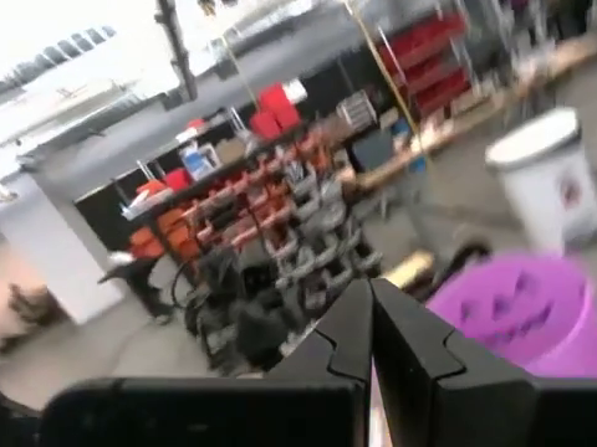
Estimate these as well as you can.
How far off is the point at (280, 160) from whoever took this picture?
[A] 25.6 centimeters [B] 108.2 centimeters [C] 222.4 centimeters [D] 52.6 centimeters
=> C
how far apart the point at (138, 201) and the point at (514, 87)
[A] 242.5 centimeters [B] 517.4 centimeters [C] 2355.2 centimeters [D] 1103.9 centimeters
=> A
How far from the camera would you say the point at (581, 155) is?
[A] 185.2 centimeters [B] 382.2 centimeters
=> A
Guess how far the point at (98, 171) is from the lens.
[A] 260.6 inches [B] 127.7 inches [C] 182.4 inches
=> C
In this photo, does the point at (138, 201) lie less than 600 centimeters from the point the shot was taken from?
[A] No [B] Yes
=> B
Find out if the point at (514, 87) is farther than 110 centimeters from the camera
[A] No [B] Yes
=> B
